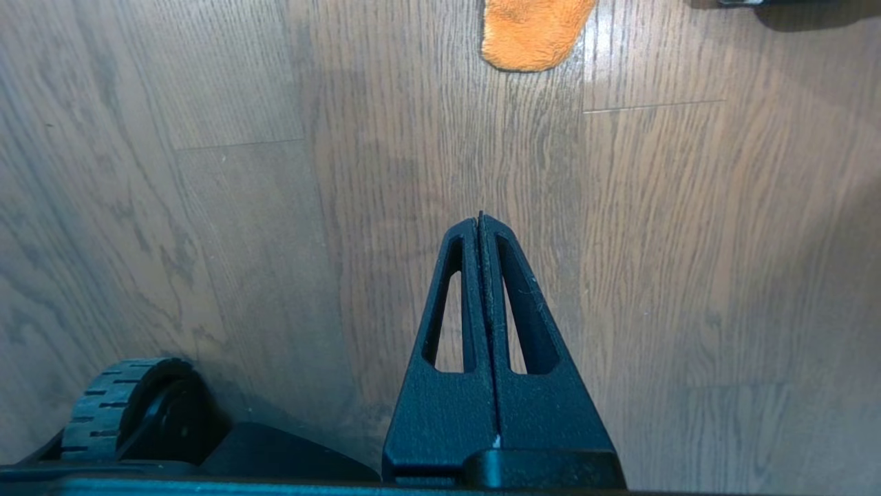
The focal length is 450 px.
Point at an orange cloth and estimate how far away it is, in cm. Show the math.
Location: (531, 26)
Opposite edges: (484, 35), (578, 35)
Span in pixels = 578 - 484 = 94 px
Physical span ≈ 8.3 cm
Depth = focal length * physical span / span in pixels = 450 * 8.3 / 94 = 39.7 cm
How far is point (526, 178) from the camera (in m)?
0.46
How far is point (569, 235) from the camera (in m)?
0.48
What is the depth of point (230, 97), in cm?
45.0
